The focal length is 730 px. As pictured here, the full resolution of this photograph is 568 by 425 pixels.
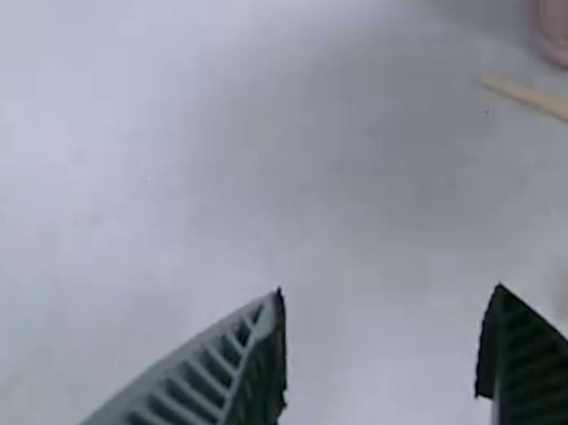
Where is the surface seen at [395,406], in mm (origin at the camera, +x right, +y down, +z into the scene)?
(28, 50, 189)

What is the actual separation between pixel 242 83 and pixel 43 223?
3.10 inches

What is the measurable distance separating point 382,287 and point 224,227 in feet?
0.172

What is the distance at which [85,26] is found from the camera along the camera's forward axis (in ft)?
0.911

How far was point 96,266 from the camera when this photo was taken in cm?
22.8

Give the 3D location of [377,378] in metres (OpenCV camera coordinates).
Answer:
(0.024, 0.043, 0.193)

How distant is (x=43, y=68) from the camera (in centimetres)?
27.2

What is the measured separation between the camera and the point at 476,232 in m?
0.204

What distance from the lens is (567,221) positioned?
200 millimetres

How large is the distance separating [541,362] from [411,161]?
0.120 m

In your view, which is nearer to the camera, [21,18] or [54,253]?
[54,253]

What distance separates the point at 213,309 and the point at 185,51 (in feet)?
0.324

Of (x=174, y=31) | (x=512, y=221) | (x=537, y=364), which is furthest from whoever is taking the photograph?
(x=174, y=31)

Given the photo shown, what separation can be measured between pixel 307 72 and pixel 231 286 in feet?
0.256

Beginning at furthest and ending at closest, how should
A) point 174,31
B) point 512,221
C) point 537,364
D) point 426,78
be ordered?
point 174,31 > point 426,78 > point 512,221 > point 537,364

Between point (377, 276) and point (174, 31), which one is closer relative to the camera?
point (377, 276)

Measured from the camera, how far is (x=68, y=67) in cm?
27.0

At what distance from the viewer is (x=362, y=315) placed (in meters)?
0.202

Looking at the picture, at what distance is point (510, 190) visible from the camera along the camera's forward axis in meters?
0.208

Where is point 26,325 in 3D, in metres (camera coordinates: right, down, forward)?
(-0.076, 0.033, 0.225)

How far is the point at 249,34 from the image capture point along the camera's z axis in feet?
0.846

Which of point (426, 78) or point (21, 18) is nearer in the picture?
point (426, 78)
